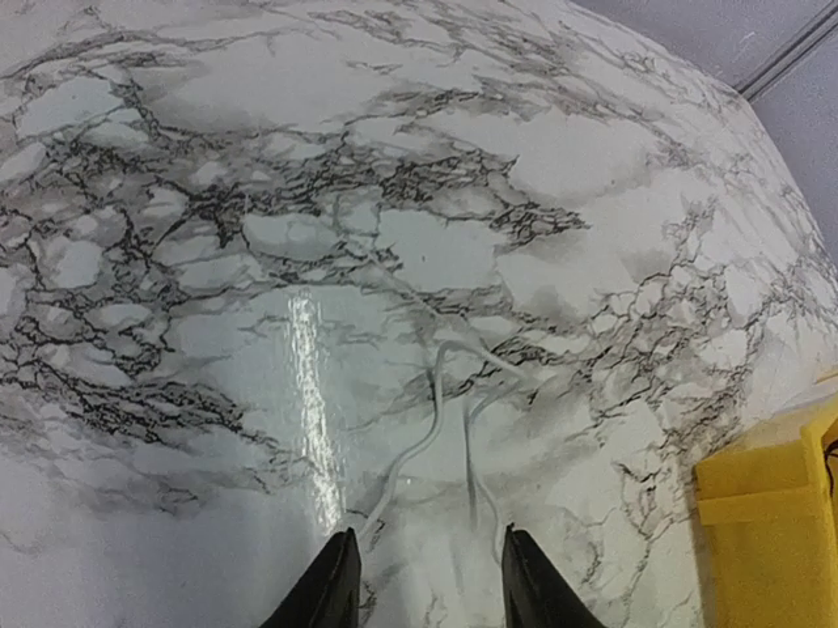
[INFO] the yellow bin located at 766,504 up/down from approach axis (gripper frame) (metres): down by 0.057
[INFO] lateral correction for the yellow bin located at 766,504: right
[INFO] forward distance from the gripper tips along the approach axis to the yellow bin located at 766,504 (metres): 0.044
